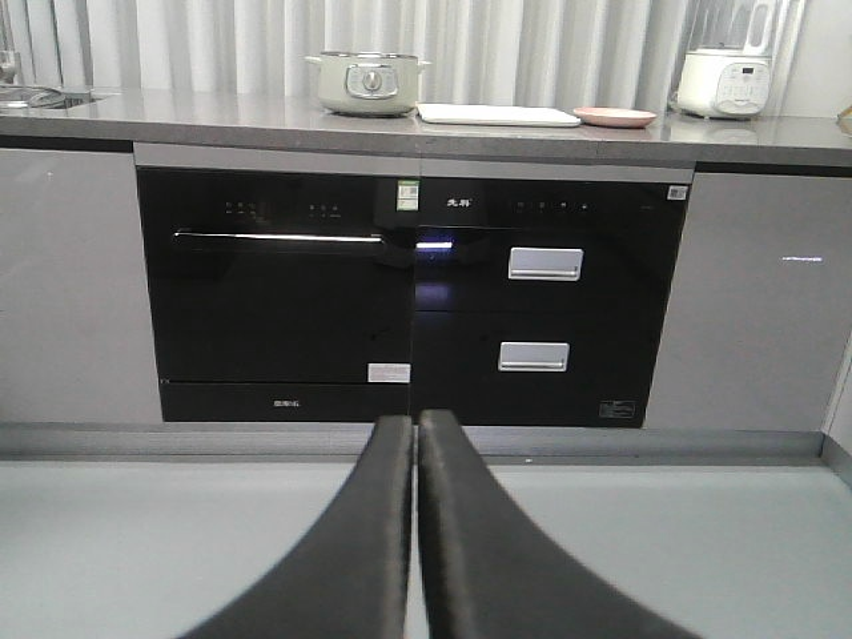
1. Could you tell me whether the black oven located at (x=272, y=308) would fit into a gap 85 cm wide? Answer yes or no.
Yes.
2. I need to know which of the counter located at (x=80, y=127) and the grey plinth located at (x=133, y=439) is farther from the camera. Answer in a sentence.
As for the counter located at (x=80, y=127) and the grey plinth located at (x=133, y=439), the farther away is the grey plinth.
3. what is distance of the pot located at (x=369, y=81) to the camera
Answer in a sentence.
Relative to the camera, the pot located at (x=369, y=81) sits at a depth of 157.4 cm.
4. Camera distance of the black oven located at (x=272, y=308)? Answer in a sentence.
The black oven located at (x=272, y=308) sits 146.9 cm from the camera.
